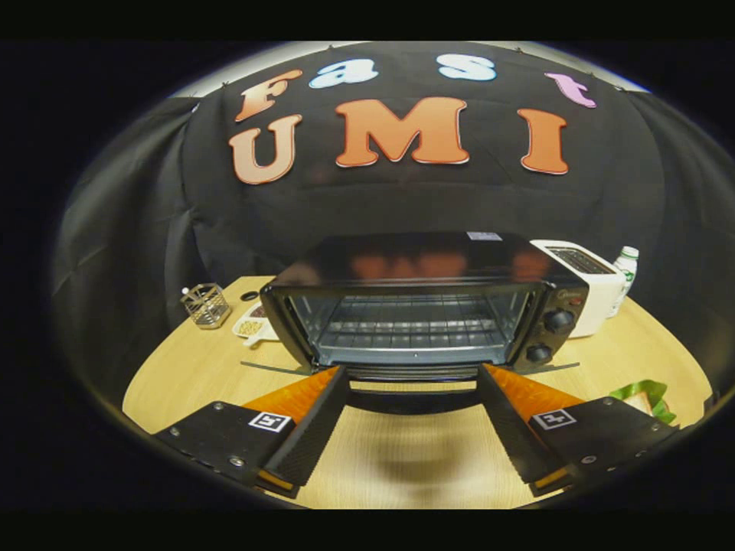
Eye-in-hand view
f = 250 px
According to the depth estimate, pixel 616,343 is two hundred seventy-eight millimetres from the camera.
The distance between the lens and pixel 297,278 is two hundred eighty-five millimetres.
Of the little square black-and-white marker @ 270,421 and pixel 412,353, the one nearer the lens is the little square black-and-white marker @ 270,421.
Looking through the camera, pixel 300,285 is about two hundred sixty-eight millimetres away.
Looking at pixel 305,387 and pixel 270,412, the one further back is pixel 305,387.
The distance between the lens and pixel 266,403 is ninety-eight millimetres.
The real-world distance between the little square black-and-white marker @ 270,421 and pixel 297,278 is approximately two hundred twenty-one millimetres.
